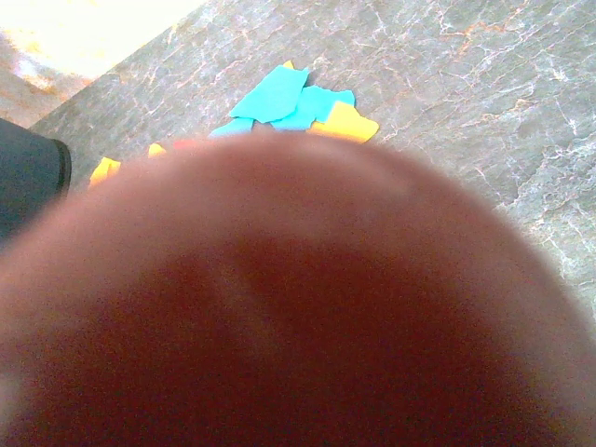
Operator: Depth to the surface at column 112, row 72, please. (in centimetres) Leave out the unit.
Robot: 59.1
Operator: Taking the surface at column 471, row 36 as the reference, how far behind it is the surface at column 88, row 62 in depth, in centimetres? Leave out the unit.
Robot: 30.4
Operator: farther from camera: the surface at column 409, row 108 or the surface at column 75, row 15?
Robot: surface at column 75, row 15
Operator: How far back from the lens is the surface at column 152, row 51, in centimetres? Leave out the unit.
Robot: 54.5
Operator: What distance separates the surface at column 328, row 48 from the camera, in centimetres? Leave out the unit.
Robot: 36.8
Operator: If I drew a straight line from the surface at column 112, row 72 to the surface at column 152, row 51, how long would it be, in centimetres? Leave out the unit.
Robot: 9.7
